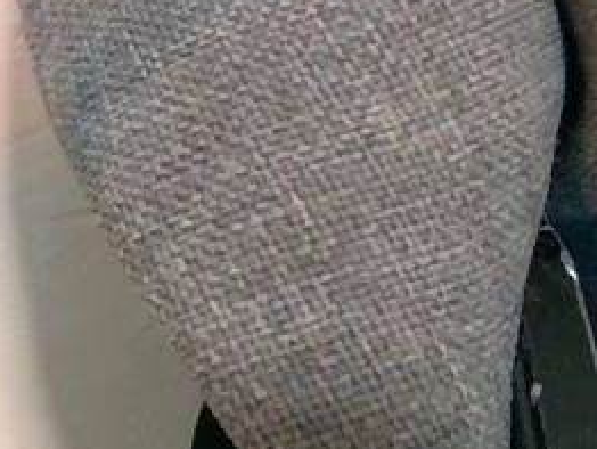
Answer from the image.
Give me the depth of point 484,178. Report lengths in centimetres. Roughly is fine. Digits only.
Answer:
7
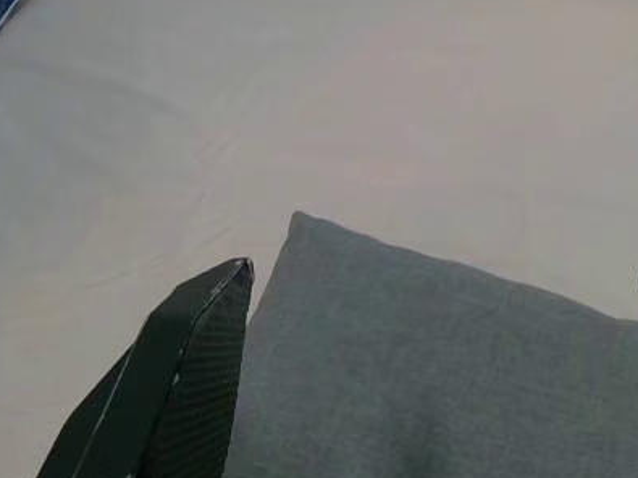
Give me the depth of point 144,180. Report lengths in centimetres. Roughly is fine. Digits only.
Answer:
57
